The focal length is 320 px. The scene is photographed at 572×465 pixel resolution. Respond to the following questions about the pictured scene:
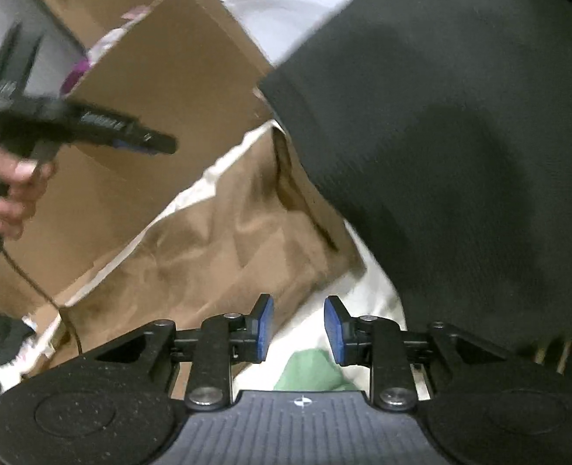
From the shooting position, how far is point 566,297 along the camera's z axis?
0.316ft

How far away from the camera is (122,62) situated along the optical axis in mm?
274

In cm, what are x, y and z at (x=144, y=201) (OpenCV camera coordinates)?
(-19.7, -4.2, 41.9)

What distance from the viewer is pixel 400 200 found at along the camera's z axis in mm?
139

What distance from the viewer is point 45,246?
46.2cm

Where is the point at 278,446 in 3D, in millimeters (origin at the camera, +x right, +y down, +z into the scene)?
(-2, 35, 45)

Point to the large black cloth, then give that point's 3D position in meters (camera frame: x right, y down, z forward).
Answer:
(482,139), at (0.089, -0.042, 0.123)

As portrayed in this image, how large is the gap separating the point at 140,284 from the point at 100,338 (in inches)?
3.38

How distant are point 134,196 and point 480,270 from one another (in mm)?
418

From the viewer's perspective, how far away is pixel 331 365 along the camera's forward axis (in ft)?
0.556

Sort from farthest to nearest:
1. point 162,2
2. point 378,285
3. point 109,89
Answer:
point 109,89 → point 162,2 → point 378,285

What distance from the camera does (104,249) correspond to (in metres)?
0.478

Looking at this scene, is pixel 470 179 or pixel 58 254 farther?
pixel 58 254

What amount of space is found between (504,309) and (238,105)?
0.322 m

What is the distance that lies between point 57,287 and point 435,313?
67.6cm

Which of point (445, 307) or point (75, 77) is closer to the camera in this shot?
point (445, 307)

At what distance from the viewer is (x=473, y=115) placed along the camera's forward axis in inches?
5.01

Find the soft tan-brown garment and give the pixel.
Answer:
(238, 244)

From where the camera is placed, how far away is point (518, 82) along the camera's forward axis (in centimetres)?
11.8
